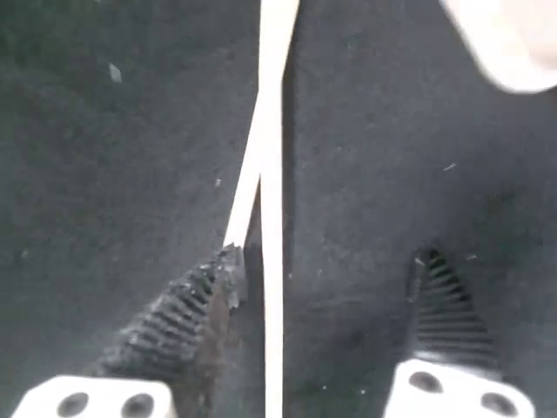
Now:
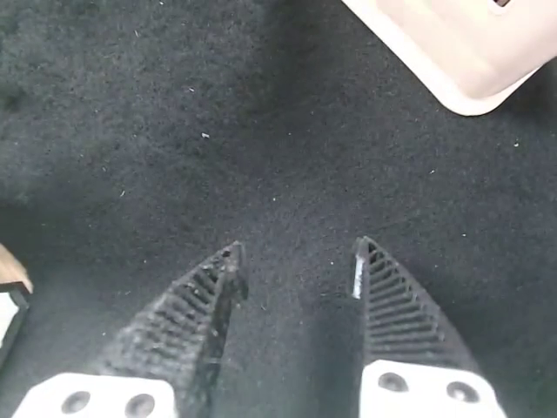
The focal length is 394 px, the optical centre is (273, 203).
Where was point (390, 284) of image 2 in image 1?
on the gripper
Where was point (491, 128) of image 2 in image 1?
[554, 111]
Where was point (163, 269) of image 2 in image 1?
[51, 262]
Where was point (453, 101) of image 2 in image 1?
[515, 61]
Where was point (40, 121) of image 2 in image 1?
out of view
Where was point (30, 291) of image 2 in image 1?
out of view
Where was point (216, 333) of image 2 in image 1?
on the gripper
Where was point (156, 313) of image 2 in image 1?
on the gripper
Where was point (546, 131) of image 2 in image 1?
out of view
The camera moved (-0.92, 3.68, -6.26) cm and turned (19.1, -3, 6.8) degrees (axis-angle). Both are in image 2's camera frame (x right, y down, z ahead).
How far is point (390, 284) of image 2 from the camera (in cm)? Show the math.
Match in image 1: it moves with the camera, so can't triangulate
Depth by eye: about 10.8 cm
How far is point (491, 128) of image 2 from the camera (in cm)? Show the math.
Match in image 1: (554, 111)
Lens distortion: small
Corrected for the turn = (554, 111) rotated by (-19.1, 3, -6.8) degrees = (570, 209)
Parallax in y = 209 - 128 = 81 px
Pixels from centre = 209 - 203 = 6 px
Depth = (focal length * move down - pixels from centre * move ahead) / parallax = (394 * 3.68 - 6 * (-6.26)) / 81 = (1449.92 - (-37.56)) / 81 = 1487.48 / 81 = 18.4 cm
